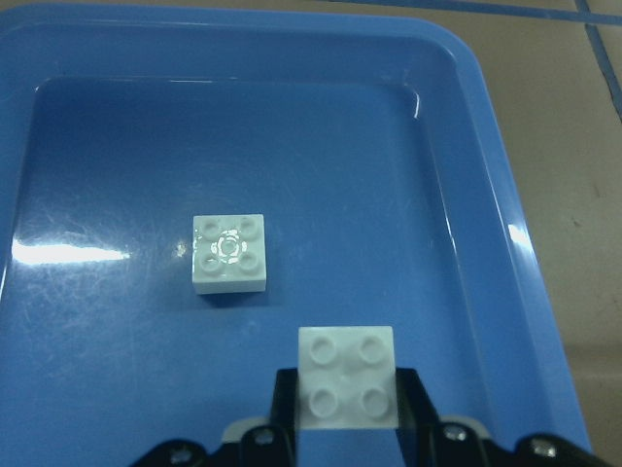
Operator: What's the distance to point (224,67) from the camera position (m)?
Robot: 0.256
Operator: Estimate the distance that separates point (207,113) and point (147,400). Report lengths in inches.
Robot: 5.9
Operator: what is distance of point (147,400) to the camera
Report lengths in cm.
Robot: 19.0
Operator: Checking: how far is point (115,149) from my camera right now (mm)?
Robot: 235
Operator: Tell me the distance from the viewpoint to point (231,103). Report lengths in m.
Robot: 0.256
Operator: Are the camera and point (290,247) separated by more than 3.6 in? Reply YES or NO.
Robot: YES
